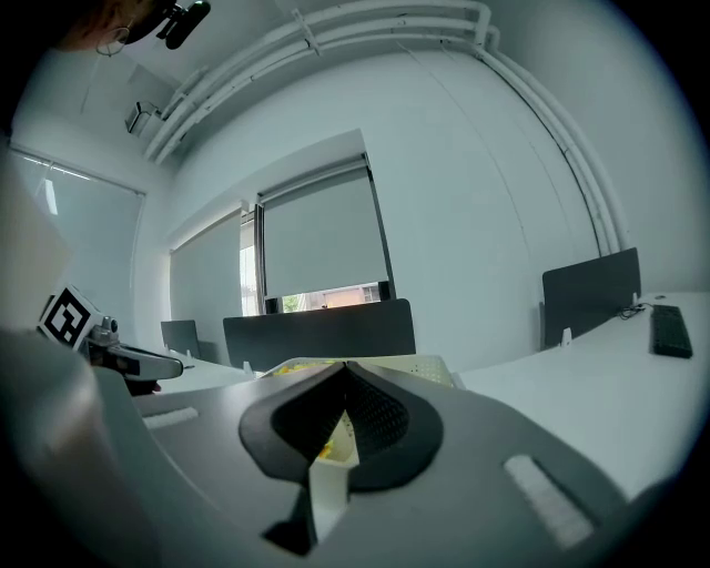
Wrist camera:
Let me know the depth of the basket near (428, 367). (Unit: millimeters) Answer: 292
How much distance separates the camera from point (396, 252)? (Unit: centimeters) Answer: 54.1
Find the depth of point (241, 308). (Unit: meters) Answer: 0.873
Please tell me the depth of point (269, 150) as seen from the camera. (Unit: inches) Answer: 29.3
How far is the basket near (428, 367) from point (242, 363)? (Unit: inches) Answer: 28.6
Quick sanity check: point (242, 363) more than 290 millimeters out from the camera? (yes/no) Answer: Yes
